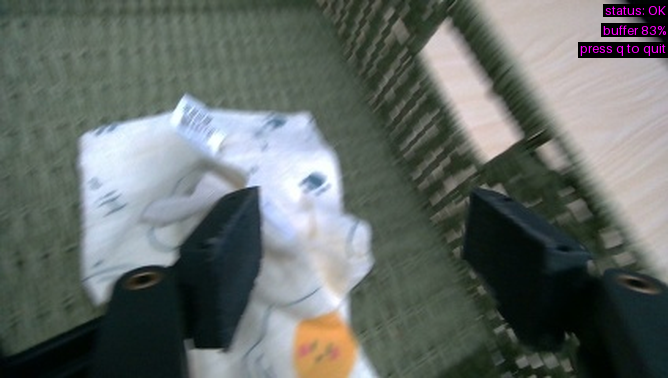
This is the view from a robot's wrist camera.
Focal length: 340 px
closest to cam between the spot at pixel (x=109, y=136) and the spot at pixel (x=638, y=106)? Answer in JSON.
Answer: {"estimate": "spot at pixel (x=109, y=136)"}
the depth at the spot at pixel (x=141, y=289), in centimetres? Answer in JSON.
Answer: {"estimate_cm": 6.3}
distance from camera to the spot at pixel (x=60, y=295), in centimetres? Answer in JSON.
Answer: {"estimate_cm": 16.2}
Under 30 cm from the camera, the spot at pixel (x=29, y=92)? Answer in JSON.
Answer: {"estimate": true}
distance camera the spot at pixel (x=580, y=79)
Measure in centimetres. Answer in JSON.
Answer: {"estimate_cm": 40.3}
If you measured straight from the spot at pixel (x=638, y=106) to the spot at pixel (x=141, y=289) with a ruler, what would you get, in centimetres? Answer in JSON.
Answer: {"estimate_cm": 55.8}
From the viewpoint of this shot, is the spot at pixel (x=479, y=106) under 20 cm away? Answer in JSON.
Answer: {"estimate": false}
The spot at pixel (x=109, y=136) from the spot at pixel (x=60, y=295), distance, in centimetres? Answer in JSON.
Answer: {"estimate_cm": 8.9}
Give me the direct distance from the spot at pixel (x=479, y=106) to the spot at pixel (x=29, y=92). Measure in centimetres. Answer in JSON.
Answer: {"estimate_cm": 34.1}
